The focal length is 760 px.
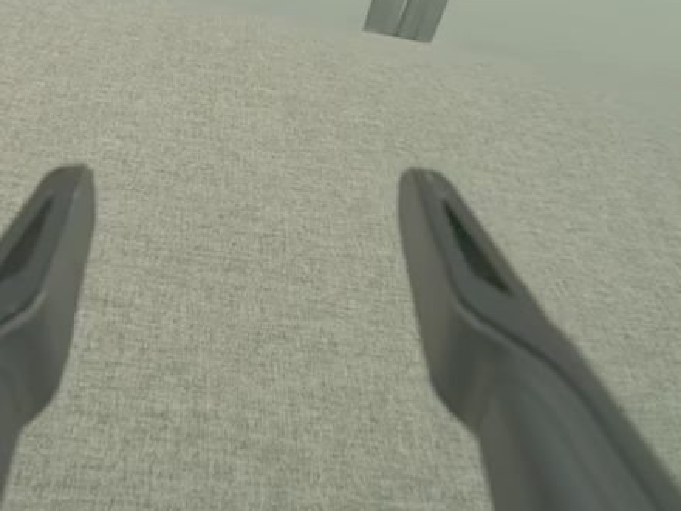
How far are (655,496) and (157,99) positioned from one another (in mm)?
285

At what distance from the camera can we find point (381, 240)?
28.8cm

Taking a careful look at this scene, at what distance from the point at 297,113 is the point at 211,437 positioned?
17.5cm

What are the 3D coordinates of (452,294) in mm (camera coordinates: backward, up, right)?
(-84, -4, 12)

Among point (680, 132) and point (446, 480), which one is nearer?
point (446, 480)

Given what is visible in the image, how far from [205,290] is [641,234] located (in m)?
0.20

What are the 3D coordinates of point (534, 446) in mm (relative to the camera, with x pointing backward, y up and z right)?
(-73, -17, 17)

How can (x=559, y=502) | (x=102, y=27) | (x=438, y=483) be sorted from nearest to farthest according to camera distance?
(x=559, y=502)
(x=438, y=483)
(x=102, y=27)

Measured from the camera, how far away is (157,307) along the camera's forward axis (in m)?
0.23

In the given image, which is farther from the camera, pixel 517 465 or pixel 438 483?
pixel 438 483

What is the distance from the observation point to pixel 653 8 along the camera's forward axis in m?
0.78

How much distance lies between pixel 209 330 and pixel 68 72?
156 mm

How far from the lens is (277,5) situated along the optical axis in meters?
0.73

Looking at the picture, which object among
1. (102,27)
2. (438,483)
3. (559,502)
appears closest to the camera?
(559,502)

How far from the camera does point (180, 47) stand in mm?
363

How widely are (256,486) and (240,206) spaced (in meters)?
0.11

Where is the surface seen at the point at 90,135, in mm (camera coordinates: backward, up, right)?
(-286, 47, -99)

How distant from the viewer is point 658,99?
1.568 feet

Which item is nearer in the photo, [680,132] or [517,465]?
[517,465]

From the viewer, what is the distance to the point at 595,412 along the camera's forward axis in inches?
2.91

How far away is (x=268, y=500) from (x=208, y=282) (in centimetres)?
7.4

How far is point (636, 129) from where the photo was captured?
0.43 metres

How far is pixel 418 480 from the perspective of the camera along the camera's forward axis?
0.22 m
